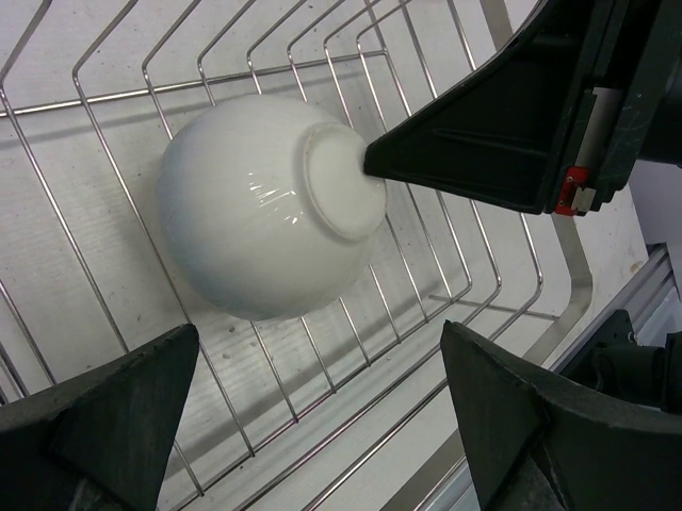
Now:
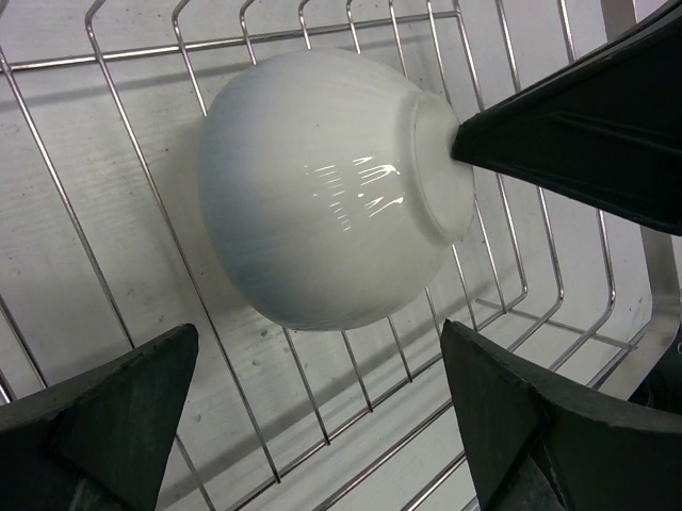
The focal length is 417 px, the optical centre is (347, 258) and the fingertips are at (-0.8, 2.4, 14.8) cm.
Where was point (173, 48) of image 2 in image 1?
[143, 91]
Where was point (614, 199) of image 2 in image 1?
[495, 193]
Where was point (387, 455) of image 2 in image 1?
[349, 425]
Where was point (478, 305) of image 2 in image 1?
[432, 300]
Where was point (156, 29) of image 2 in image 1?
[126, 77]
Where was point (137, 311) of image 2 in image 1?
[119, 311]
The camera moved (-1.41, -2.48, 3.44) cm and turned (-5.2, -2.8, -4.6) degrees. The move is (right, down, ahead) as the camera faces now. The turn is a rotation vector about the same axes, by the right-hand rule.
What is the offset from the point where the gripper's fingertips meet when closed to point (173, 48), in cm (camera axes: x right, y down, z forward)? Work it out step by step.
Same point in image 1: (143, 91)
Lens distortion: small
Corrected for the turn = (143, 91) rotated by (5.2, 2.8, 4.6) degrees = (175, 34)
Disparity in y = 34 - 48 = -14 px
Pixels from centre = 34 - 258 = -224 px
Depth = (focal length * move down - pixels from centre * move ahead) / disparity = (417 * (-2.48) - (-224) * 3.44) / (-14) = (-1034.16 - (-770.56)) / (-14) = -263.6 / (-14) = 18.8 cm
Right of the camera: about -7.9 cm
Down from the camera: about -9.7 cm
From the fingertips = (right, down, depth) - fingertips = (-7.9, -9.7, 18.8) - (-0.8, 2.4, 14.8) = (-7.1, -12.1, 4.0) cm
Between the fingers? no
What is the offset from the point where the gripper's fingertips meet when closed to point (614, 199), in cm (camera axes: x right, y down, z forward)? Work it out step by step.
Same point in image 1: (495, 193)
Lens distortion: small
Corrected for the turn = (495, 193) rotated by (5.2, 2.8, 4.6) degrees = (528, 165)
Disparity in x = 528 - 614 = -86 px
Pixels from centre = 528 - 347 = 181 px
Depth = (focal length * move right - pixels from centre * move ahead) / disparity = (417 * (-1.41) - 181 * 3.44) / (-86) = (-587.97 - 622.64) / (-86) = -1210.61 / (-86) = 14.1 cm
Right of the camera = (x - centre x) * depth / focal length = (614 - 347) * 14.1 / 417 = 9.0 cm
Down from the camera = (y - centre y) * depth / focal length = (199 - 258) * 14.1 / 417 = -2.0 cm
From the fingertips = (right, down, depth) - fingertips = (9.0, -2.0, 14.1) - (-0.8, 2.4, 14.8) = (9.8, -4.4, -0.7) cm
Between the fingers? no
